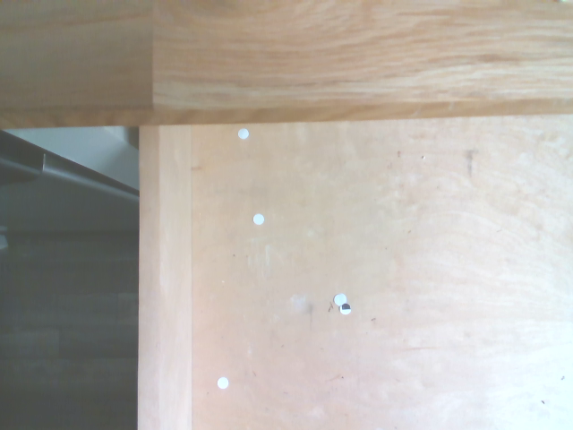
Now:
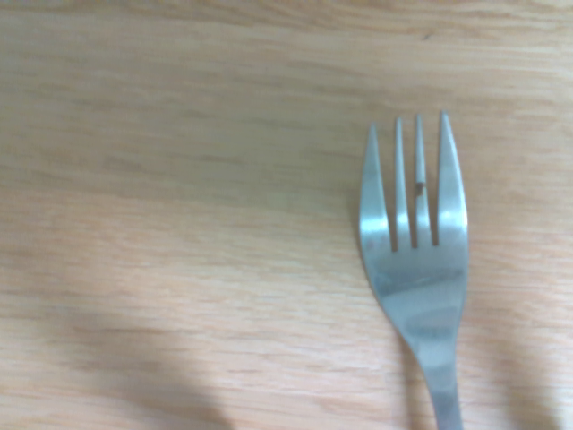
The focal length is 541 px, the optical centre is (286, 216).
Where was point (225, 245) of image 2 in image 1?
out of view
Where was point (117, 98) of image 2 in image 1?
out of view
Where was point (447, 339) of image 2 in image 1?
out of view
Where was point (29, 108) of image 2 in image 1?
out of view
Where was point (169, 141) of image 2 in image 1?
out of view
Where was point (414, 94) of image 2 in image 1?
out of view
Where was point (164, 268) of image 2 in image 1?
out of view
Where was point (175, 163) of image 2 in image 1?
out of view
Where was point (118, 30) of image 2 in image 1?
out of view
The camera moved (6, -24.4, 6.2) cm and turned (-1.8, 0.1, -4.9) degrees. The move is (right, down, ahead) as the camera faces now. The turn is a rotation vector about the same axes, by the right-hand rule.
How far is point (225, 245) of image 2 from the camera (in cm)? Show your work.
In image 1: out of view, so can't triangulate
Estimated depth: about 14.9 cm
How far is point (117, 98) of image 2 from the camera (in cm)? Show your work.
In image 1: out of view, so can't triangulate
Estimated depth: about 15.2 cm
